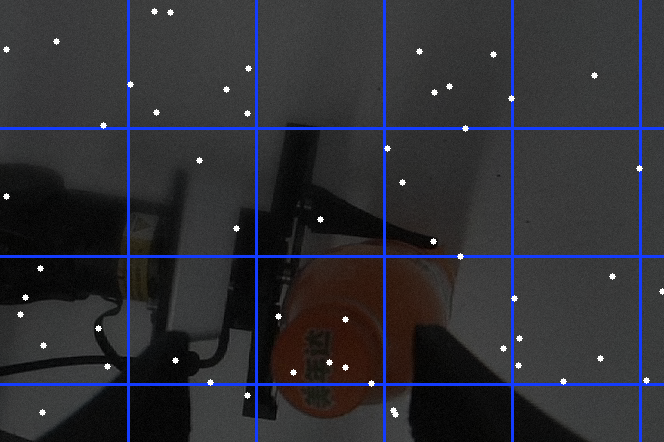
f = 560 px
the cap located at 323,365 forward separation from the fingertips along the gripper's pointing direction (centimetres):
2.2
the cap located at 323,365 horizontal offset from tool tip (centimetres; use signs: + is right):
0.6
